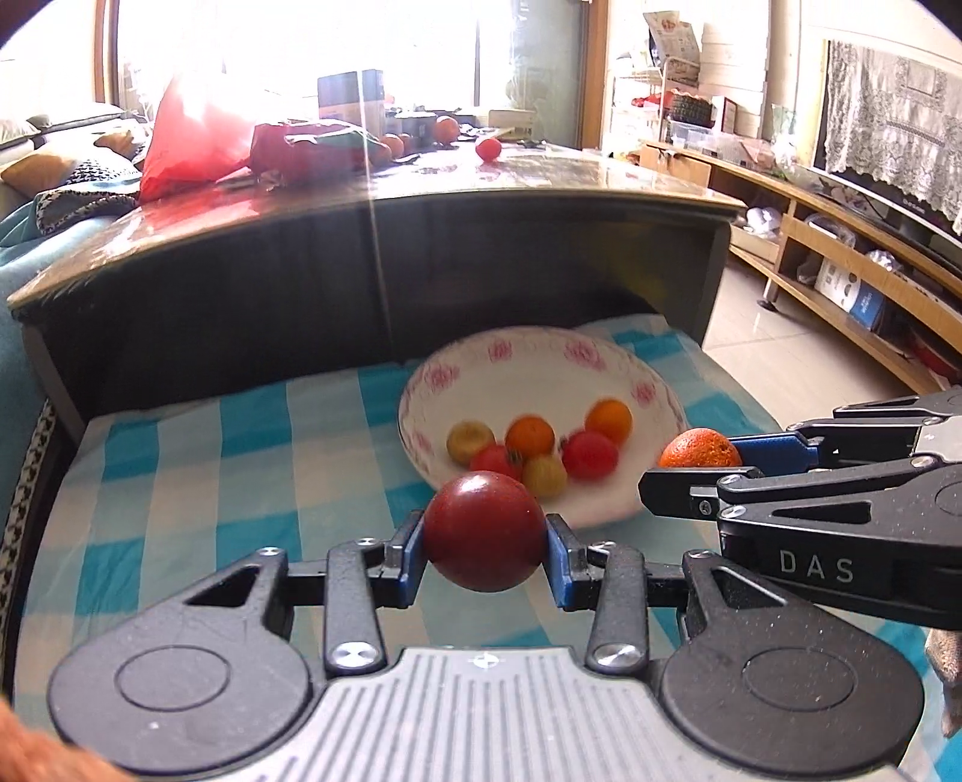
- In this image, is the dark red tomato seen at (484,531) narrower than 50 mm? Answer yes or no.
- yes
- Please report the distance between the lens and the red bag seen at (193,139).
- 405 mm
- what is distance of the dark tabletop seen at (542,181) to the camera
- 294 mm
